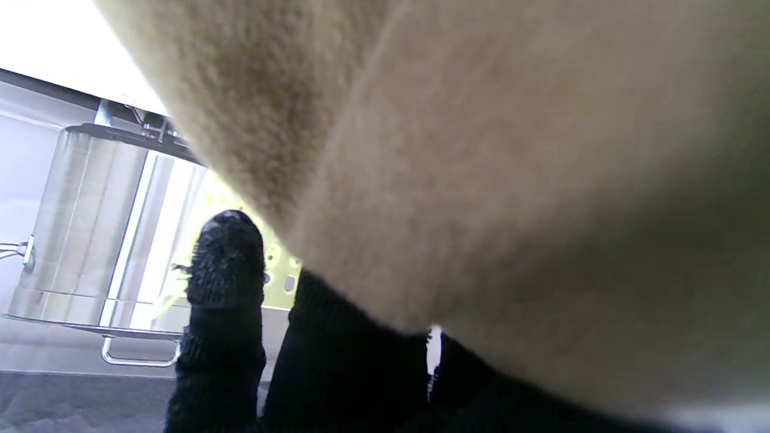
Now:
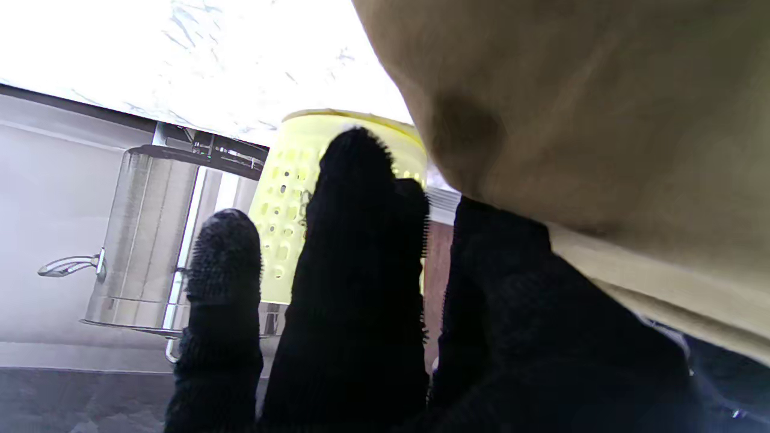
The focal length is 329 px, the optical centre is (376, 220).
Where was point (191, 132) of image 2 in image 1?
[140, 113]
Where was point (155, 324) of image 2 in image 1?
[90, 321]
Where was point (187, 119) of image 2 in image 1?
[134, 98]
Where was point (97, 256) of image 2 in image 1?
[25, 244]
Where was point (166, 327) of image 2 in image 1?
[103, 324]
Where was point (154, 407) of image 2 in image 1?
[85, 411]
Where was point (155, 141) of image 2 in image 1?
[98, 119]
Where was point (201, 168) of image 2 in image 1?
[150, 153]
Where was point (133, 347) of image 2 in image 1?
[63, 346]
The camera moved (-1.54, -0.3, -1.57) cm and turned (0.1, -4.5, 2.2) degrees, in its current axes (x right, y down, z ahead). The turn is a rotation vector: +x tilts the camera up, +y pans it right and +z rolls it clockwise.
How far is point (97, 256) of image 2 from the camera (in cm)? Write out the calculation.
In image 1: (25, 244)
Lens distortion: too large to triangulate
Depth ≈ 42.3 cm
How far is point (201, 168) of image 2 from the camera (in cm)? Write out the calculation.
In image 1: (150, 153)
Lens distortion: small
With the camera's turn undone = (150, 153) rotated by (-0.1, 4.5, -2.2) degrees = (184, 165)
Disparity in x = 184 - 201 = -17 px
Pixels from centre = 184 - 376 = -192 px
Depth = (focal length · move right - pixels from centre · move ahead) / disparity = (329 · (-1.54) - (-192) · (-1.57)) / (-17) = (-506.66 - 301.44) / (-17) = -808.1 / (-17) = 47.5 cm
